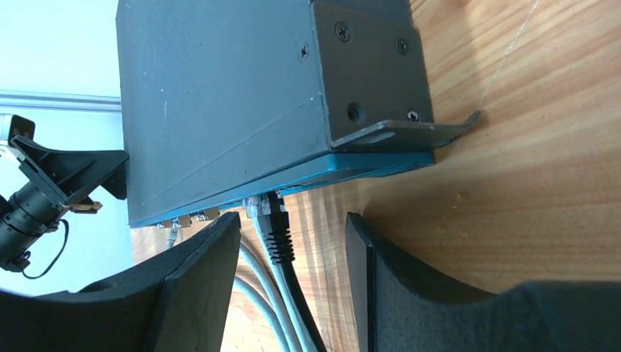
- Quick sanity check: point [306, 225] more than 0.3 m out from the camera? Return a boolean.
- False
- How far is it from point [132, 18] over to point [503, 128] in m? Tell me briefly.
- Just about 0.386 m.
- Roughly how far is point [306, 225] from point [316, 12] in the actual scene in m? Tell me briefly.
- About 0.112 m, straight-line.
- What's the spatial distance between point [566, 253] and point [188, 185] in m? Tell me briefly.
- Straight line: 0.180 m.
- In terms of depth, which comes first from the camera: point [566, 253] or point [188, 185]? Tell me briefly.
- Should be point [566, 253].
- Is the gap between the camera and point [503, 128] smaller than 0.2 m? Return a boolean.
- True
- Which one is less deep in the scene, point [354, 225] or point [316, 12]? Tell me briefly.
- point [316, 12]
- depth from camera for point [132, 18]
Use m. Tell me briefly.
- Looks like 0.364 m.
